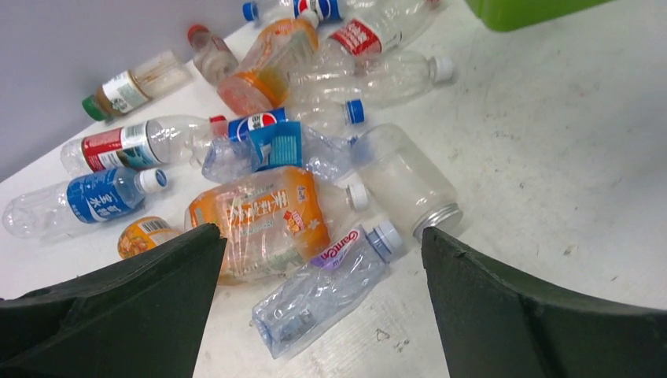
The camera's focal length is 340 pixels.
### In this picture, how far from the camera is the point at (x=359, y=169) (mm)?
398 millimetres

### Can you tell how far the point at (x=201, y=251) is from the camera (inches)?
4.9 inches

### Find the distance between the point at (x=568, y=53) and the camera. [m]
0.442 metres

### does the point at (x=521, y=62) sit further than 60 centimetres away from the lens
no

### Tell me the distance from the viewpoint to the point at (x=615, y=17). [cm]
45.1 centimetres

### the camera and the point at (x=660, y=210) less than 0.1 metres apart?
no

